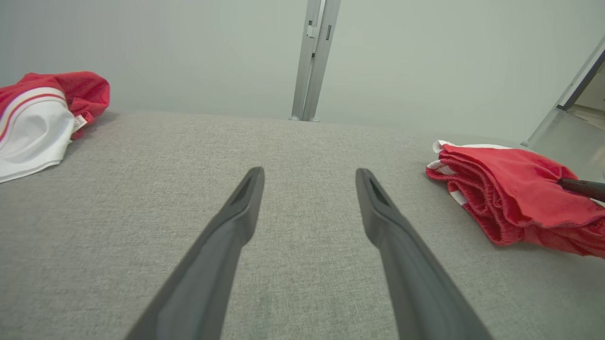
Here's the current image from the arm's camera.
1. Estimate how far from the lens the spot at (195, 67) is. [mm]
587 millimetres
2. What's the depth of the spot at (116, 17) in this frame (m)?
0.497 metres
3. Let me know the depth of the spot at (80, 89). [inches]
10.7 inches
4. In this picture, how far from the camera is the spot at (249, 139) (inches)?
12.4 inches
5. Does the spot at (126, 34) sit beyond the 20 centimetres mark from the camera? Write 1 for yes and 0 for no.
1
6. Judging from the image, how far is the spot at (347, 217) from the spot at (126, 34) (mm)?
647 millimetres
